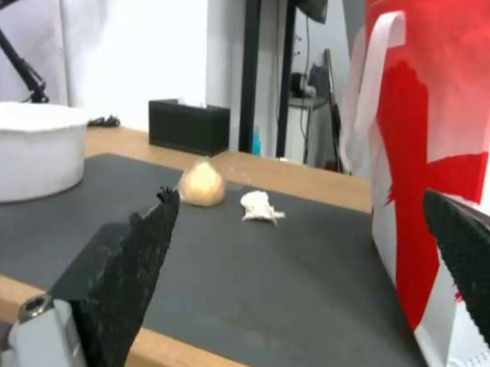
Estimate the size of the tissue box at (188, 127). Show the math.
Physical span ≈ 22.4 cm
Edges: (149, 120), (228, 134)
Span in pixels = √((228 - 149)² + (134 - 120)²) = 80 px
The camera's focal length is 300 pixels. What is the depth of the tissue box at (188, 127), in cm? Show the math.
Distance = focal length × physical span / span in pixels = 300 × 22.4 / 80 = 84.0 cm
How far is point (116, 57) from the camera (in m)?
0.984
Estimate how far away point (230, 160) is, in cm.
82.8
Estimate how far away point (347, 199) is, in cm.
68.2
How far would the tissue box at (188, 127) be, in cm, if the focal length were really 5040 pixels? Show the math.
Distance = focal length × physical span / span in pixels = 5040 × 22.4 / 80 = 1411.2 cm
